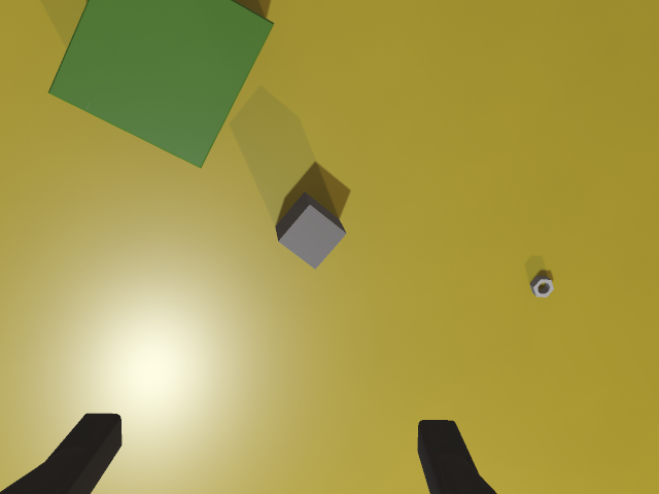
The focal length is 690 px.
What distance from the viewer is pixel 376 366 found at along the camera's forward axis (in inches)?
14.03

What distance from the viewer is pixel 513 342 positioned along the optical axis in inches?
14.28

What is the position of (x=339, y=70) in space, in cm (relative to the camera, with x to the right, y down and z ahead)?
(0.4, -7.8, 30.3)

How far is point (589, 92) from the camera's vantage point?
0.323 m

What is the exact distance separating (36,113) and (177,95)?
8.8 centimetres

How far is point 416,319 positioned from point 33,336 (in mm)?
188

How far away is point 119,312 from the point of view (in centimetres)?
32.7

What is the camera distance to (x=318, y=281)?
33.6cm

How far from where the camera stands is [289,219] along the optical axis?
12.20 inches

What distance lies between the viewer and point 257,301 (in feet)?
1.099

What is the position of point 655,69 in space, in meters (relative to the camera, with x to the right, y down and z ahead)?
(0.152, -0.083, 0.323)

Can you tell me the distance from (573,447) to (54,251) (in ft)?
0.978

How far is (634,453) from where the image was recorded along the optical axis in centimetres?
39.9

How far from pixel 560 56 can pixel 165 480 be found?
0.950 feet
